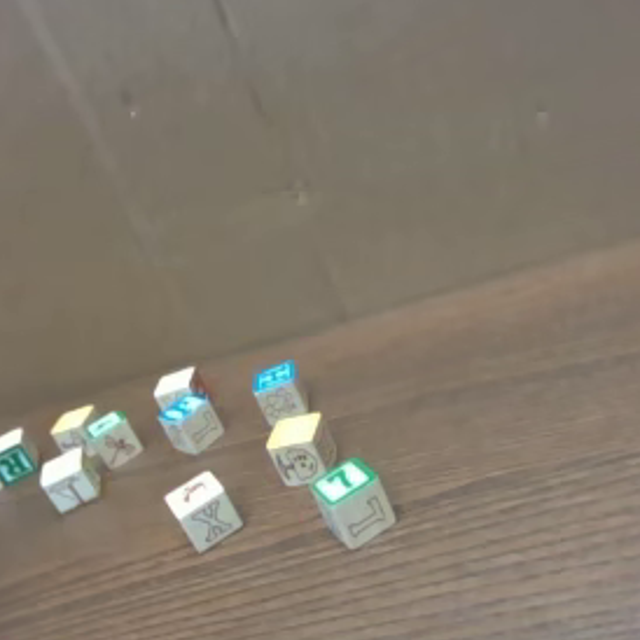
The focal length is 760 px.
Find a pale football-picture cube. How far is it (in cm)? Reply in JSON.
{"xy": [199, 501], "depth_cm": 43.2}
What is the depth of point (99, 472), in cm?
57.4
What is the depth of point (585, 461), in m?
0.38
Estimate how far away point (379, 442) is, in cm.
46.8
